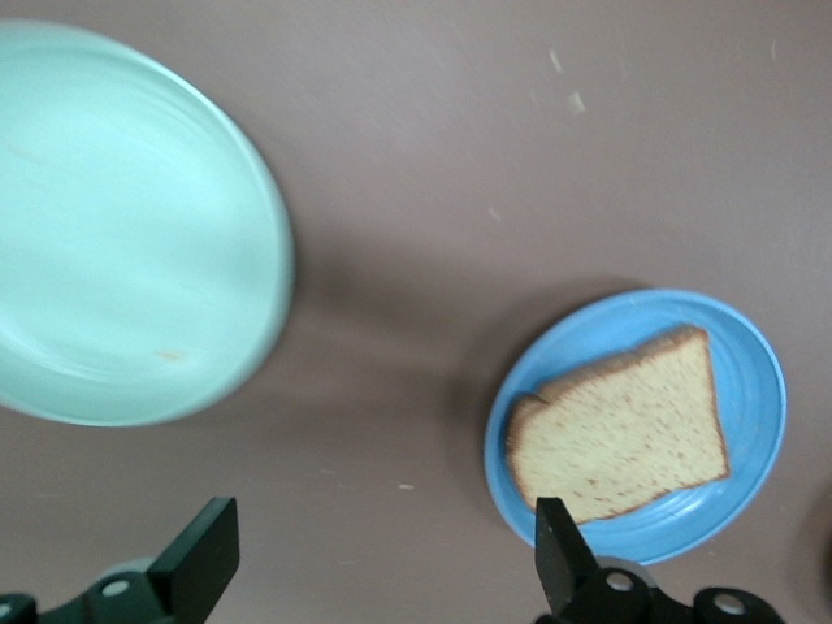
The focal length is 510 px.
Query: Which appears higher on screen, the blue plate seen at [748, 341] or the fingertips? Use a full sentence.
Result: In the image, the blue plate seen at [748, 341] appears higher than the fingertips.
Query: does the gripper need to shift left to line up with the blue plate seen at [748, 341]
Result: nope
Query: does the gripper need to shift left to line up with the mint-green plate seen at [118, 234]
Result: yep
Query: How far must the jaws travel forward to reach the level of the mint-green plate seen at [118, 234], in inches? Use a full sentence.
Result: Projected onto the approach axis, the distance from the fingertips to the mint-green plate seen at [118, 234] comes to 4.5 in.
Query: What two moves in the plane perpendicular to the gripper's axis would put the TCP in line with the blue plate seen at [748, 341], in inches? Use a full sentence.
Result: The alignment correction needed for the blue plate seen at [748, 341] in the end effector's frame is 8.4 in right and 1.4 in up.
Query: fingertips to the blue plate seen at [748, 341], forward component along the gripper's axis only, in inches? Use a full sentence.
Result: Measured along the approach axis, the fingertips are short of the blue plate seen at [748, 341] by 5.9 in.
